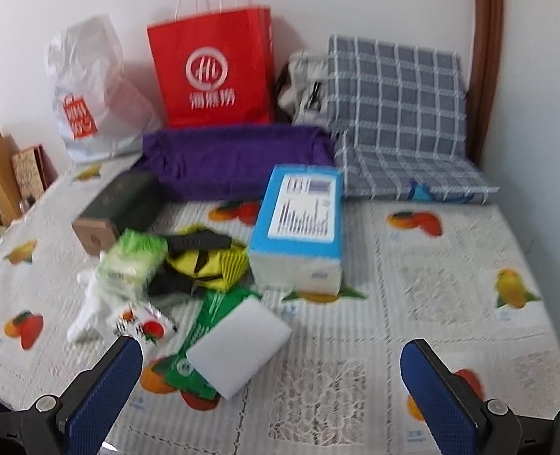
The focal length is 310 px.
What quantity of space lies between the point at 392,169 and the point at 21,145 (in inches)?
44.76

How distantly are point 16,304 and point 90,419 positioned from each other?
0.40 meters

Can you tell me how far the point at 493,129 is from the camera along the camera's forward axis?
569 mm

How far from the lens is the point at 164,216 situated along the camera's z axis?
1.392 feet

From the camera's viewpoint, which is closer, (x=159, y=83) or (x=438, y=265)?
(x=438, y=265)

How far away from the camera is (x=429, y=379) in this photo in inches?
3.14

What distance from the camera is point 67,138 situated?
21.77 inches

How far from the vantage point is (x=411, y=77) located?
0.47m

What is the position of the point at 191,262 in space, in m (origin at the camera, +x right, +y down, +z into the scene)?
(-0.097, 0.038, 0.320)

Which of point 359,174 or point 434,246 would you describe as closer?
point 434,246

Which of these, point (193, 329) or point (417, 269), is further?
point (417, 269)

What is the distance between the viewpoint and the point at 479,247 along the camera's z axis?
0.35 metres

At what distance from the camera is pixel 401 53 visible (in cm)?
46.6

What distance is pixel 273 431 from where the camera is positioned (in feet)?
0.67

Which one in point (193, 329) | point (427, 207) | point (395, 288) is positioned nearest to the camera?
point (193, 329)

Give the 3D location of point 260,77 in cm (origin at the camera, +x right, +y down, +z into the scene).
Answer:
(-3.5, -28.9, 53.5)

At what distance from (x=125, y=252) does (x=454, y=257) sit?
1.266 ft

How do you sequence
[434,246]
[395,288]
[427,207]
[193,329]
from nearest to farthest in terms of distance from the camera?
[193,329]
[395,288]
[434,246]
[427,207]

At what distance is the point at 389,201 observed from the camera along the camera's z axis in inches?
16.67

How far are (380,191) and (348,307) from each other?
190 mm

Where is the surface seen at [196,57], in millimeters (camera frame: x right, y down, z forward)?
(-157, -334, 511)

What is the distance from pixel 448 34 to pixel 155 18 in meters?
0.67

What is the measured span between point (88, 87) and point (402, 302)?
25.12 inches
